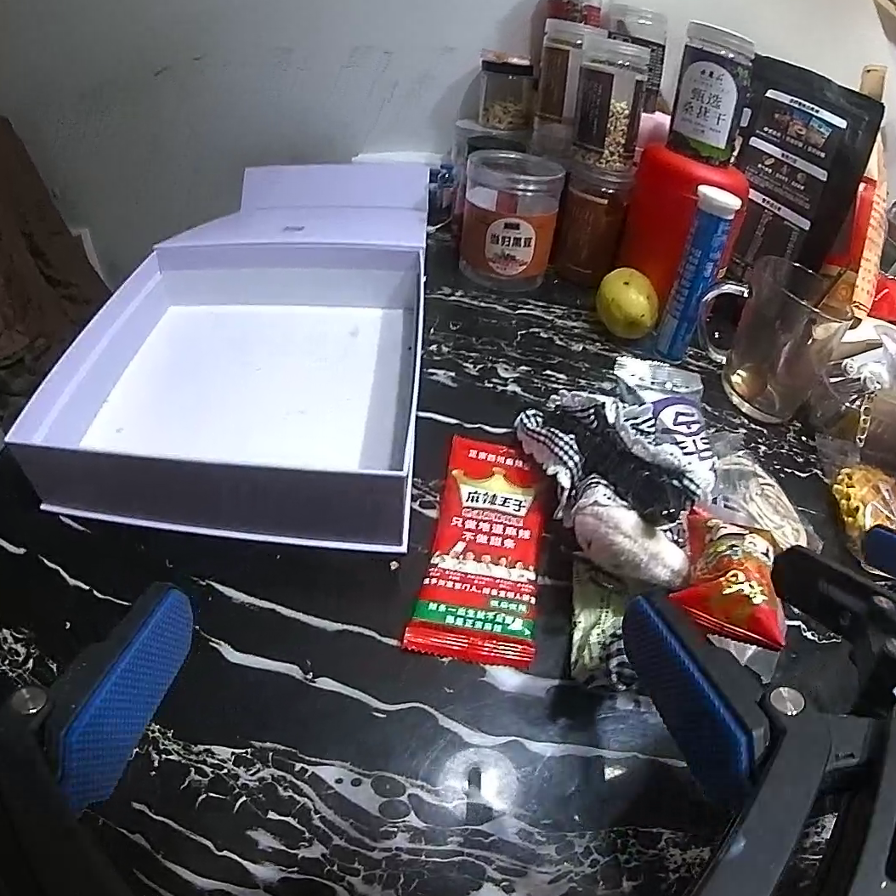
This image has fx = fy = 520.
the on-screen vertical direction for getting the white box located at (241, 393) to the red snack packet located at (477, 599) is down
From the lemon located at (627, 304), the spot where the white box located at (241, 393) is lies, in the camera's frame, 28.2 cm to the left, 7.3 cm down and 3.4 cm back.
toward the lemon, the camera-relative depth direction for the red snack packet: farther
